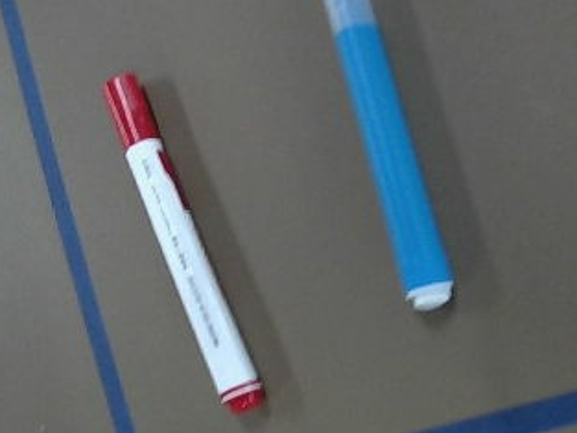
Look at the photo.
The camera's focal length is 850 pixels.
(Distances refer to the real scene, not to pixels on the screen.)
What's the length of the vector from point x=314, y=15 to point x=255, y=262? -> approx. 91 millimeters
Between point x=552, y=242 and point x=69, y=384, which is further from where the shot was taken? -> point x=69, y=384
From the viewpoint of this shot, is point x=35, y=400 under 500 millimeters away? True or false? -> true
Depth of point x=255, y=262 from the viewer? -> approx. 318 millimeters
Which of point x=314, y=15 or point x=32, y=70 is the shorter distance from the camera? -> point x=314, y=15
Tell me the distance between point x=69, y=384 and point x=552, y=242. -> approx. 214 millimeters
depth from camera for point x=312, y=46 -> approx. 312 millimeters
